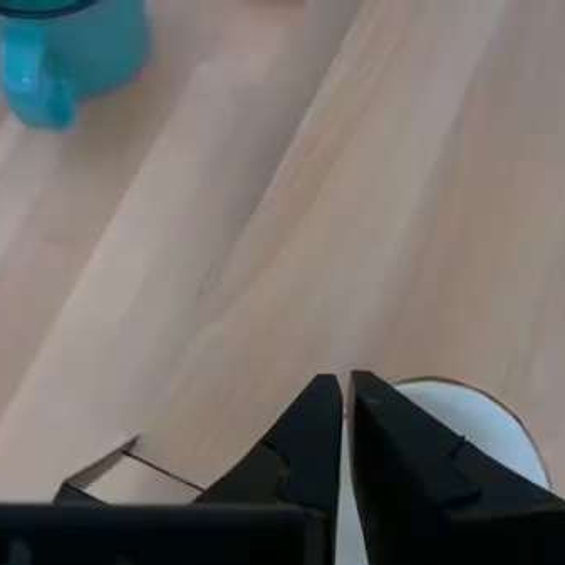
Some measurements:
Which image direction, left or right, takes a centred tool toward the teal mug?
left
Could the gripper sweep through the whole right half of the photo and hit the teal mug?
no
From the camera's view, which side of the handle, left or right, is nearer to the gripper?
right
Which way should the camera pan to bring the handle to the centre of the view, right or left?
left
